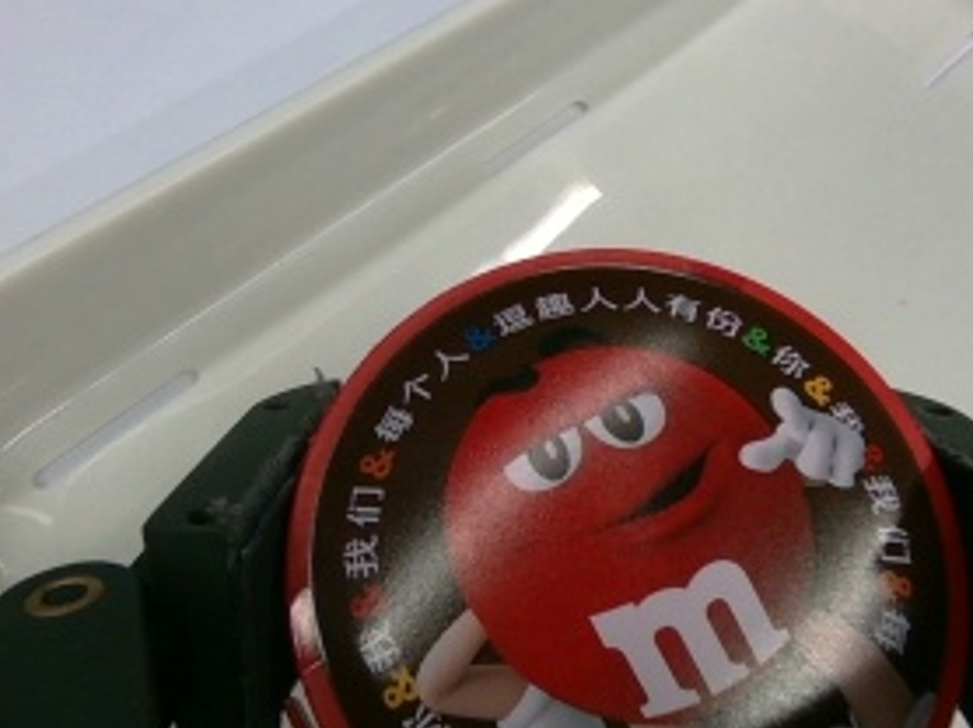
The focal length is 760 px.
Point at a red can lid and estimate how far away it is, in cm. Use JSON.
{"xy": [628, 575], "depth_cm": 7.1}
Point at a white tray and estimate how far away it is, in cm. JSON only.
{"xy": [953, 145], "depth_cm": 20.6}
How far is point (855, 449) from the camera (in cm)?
7.6
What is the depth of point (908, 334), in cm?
18.0
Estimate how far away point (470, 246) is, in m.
0.176
